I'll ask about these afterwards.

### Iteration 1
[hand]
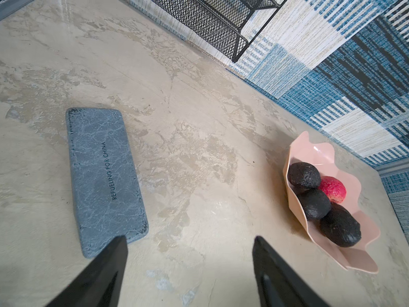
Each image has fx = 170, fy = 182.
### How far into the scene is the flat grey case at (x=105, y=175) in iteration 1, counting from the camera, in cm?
18.5

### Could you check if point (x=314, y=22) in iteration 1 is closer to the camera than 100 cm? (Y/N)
Y


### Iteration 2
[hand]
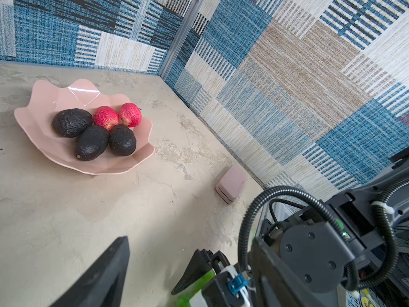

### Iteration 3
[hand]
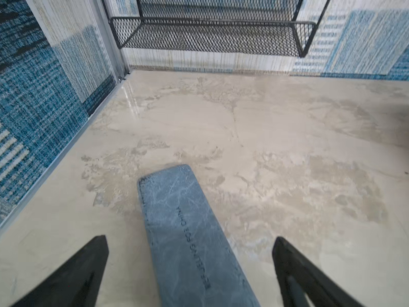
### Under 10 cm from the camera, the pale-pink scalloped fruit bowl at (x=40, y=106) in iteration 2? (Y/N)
N

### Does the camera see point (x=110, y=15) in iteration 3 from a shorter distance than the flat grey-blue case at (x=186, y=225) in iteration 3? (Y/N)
N

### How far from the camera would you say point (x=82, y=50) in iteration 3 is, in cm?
33.9

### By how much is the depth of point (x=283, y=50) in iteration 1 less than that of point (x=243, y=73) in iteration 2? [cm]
25.3

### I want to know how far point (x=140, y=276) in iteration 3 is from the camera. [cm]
16.1

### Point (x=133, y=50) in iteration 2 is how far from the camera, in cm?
64.8

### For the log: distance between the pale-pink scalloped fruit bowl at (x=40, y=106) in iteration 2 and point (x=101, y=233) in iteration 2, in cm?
25.2

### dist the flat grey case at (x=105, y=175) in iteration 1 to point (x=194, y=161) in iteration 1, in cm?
14.6

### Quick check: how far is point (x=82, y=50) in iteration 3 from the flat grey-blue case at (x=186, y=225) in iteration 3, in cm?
40.5

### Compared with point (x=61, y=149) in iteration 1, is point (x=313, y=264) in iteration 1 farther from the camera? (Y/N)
Y

